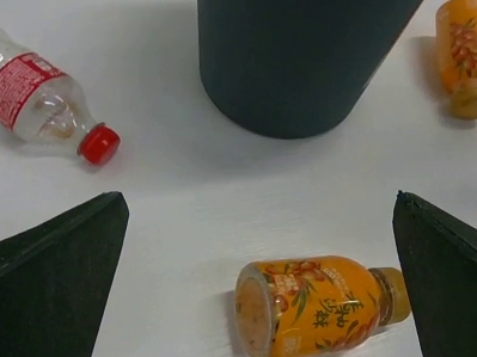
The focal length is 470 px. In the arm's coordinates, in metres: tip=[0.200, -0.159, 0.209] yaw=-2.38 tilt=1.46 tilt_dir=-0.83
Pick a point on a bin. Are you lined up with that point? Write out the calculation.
Bin: at (319, 0)
Going straight down, the gripper lands at: (209, 338)
Error right in the image ~ 0.042 m
Error up in the image ~ 0.157 m
Image right, in the arm's axes = (cos(yaw), sin(yaw)) = (cos(-2.38), sin(-2.38)) = (-0.724, -0.690)
Image up, in the arm's axes = (-sin(yaw), cos(yaw)) = (0.690, -0.724)
Move = error right * image right + error up * image up = 0.042 * (-0.724, -0.690) + 0.157 * (0.690, -0.724) = (0.078, -0.143) m
Target = tip + move = (0.200, -0.159) + (0.078, -0.143) = (0.278, -0.302) m
Length of the move = sqrt(0.078**2 + (-0.143)**2) = 0.163 m
Lined up (within 0.02 m)? 0.163 >= 0.02, so no
